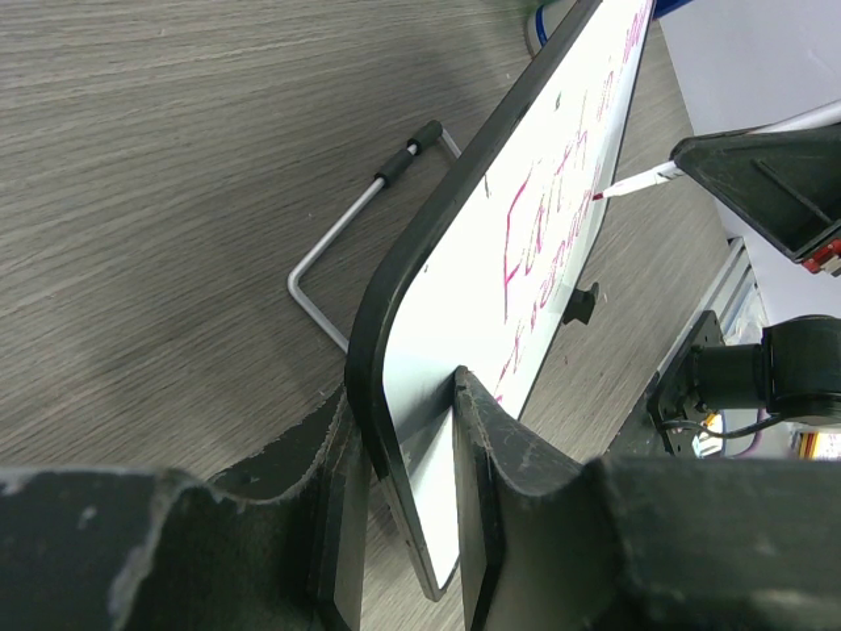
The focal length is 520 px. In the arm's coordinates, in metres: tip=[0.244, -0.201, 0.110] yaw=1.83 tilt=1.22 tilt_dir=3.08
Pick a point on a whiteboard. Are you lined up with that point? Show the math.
Whiteboard: pixel (471, 288)
Going straight down, the gripper lands at: (265, 400)
Gap right in the picture ≈ 0.000 m
Gap up in the picture ≈ 0.023 m
Picture right, in the arm's axes = (cos(yaw), sin(yaw)) = (cos(1.83), sin(1.83)) = (-0.256, 0.967)
Picture up, in the arm's axes = (-sin(yaw), cos(yaw)) = (-0.967, -0.256)
Move = gap right × picture right + gap up × picture up = 0.000 × (-0.256, 0.967) + 0.023 × (-0.967, -0.256) = (-0.022, -0.006) m
Target = tip + move = (0.244, -0.201) + (-0.022, -0.006) = (0.222, -0.207) m
Distance to move = √((-0.022)² + (-0.006)²) = 0.023 m
Lined up (within 0.02 m)? 0.023 ≥ 0.02, so no
